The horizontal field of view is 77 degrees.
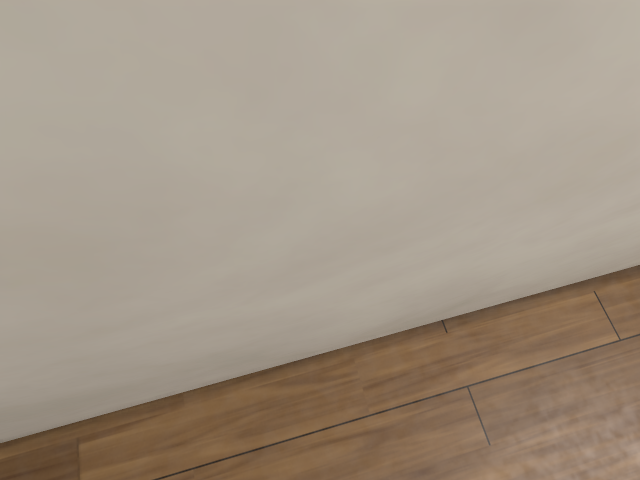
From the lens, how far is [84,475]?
42.74 inches

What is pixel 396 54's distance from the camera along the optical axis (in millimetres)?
178

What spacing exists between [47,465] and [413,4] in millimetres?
1402

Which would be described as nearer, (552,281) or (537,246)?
(537,246)

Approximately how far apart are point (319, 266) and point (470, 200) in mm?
163

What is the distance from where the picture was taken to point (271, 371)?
119.0 cm

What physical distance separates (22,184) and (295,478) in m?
1.12

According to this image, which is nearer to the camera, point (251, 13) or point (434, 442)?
point (251, 13)

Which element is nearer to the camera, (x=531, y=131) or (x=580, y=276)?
(x=531, y=131)

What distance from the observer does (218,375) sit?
1.03 m

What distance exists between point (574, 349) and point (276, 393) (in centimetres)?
90.2

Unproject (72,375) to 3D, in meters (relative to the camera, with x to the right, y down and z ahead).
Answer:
(-0.359, 0.197, 0.587)

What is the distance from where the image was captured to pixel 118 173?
202 mm

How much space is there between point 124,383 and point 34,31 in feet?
2.55

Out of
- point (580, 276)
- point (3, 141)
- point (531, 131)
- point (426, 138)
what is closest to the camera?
point (3, 141)

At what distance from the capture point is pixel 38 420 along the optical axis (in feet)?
2.99

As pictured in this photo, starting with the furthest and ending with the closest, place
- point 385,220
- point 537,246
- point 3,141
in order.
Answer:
1. point 537,246
2. point 385,220
3. point 3,141

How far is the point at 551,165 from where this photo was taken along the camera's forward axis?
1.127 ft

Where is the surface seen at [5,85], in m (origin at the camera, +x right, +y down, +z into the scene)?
(-0.110, -0.054, 0.142)

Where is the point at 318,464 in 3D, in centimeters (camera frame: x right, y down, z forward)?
(-0.4, 61.1, 110.1)

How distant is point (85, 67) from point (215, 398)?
1160mm

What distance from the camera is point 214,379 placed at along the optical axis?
3.571ft

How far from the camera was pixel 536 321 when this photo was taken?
1.25 m
